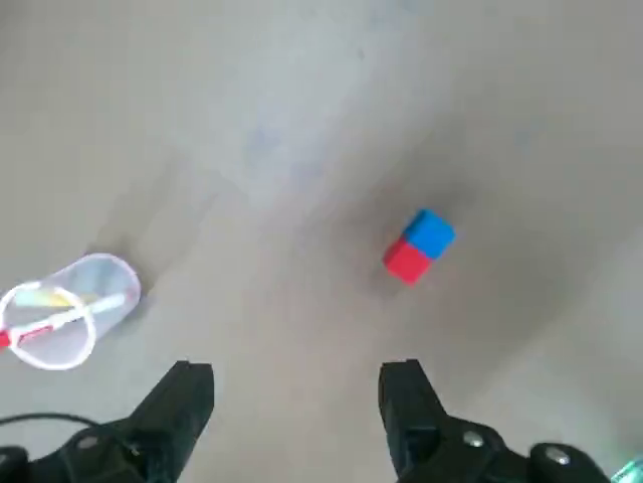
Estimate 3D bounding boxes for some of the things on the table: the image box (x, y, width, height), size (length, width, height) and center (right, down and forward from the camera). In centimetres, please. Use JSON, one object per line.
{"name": "blue cube", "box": [404, 209, 51, 51], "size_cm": [3.8, 3.8, 3.6], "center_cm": [11.2, -1.0, 40.6]}
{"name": "red cube", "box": [384, 236, 47, 49], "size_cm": [3.8, 3.5, 3.5], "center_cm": [8.9, 1.8, 41.5]}

